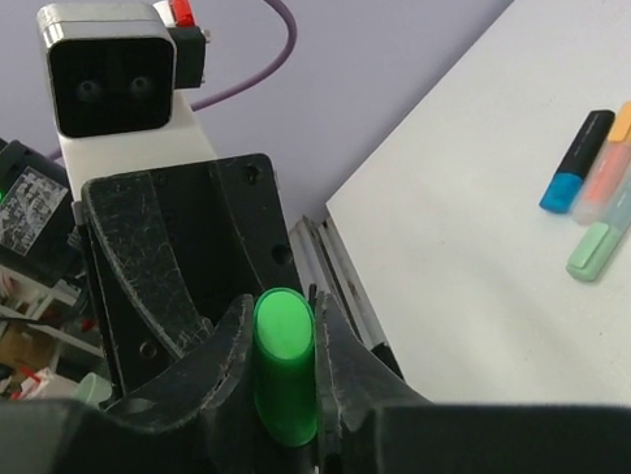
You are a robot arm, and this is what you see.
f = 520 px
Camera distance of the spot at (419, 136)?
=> 68.5 cm
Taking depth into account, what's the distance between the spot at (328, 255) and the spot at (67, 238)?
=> 47.8 cm
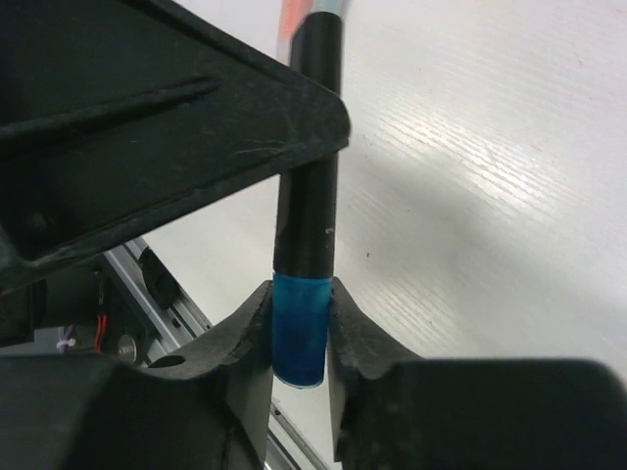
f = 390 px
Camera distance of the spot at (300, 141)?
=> 9.5 cm
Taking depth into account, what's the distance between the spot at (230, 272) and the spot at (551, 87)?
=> 24.7 cm
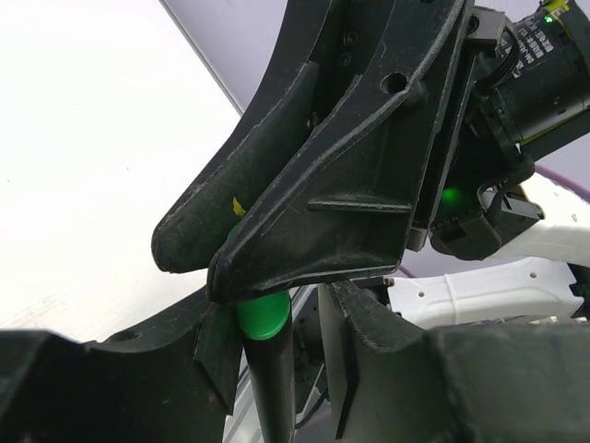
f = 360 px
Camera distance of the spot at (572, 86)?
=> 17.3 cm
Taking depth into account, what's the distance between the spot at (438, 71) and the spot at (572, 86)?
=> 11.2 cm
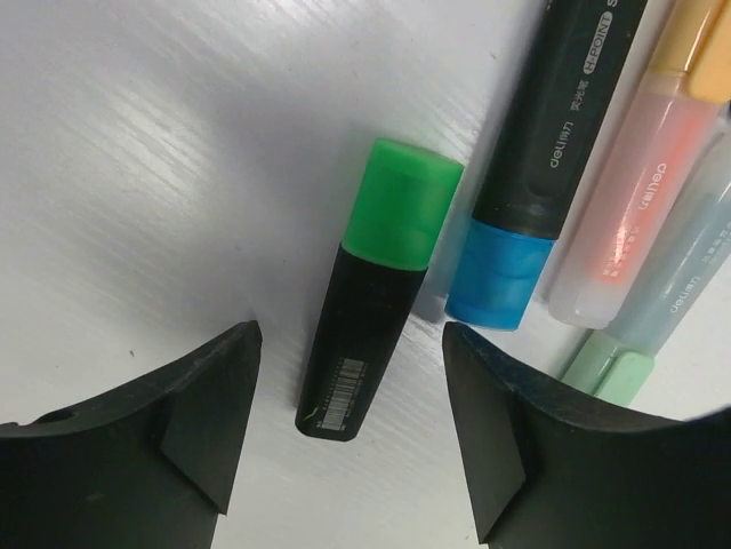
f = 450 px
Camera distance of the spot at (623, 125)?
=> 12.7 cm
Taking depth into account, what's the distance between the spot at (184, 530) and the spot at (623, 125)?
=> 15.1 cm
